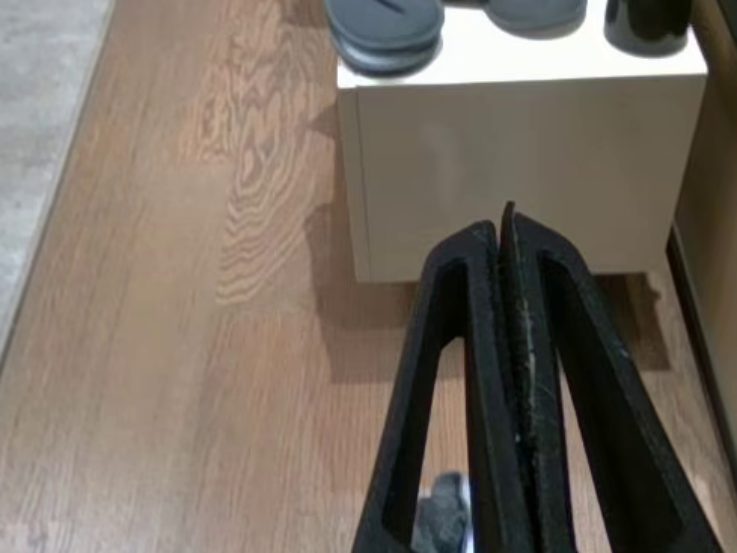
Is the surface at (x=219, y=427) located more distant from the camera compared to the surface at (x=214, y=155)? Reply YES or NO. NO
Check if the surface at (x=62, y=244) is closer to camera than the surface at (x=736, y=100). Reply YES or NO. NO
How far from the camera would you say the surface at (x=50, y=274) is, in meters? 1.40 meters
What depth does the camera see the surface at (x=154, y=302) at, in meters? 1.35 meters
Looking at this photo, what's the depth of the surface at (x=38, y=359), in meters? 1.29 meters
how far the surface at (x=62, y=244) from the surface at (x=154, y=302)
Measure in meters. 0.19 meters
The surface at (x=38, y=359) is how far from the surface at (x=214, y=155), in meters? 0.44 meters
